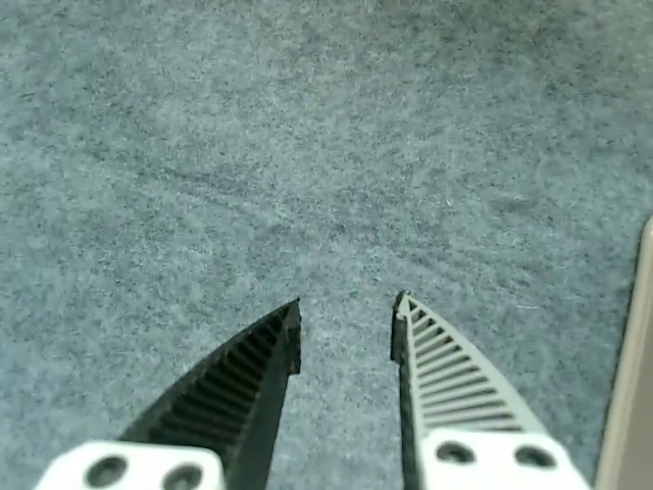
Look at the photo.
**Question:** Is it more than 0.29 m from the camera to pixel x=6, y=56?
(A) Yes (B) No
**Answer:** (B) No

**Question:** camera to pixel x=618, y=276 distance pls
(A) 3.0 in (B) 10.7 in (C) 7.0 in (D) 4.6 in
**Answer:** (C) 7.0 in

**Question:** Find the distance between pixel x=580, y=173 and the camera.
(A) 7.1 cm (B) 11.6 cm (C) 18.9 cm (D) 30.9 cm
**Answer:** (C) 18.9 cm

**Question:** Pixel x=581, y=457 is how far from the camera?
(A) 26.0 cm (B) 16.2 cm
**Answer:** (B) 16.2 cm

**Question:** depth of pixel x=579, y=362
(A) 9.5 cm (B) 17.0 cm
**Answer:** (B) 17.0 cm

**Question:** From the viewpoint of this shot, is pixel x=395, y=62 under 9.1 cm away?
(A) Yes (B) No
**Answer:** (B) No

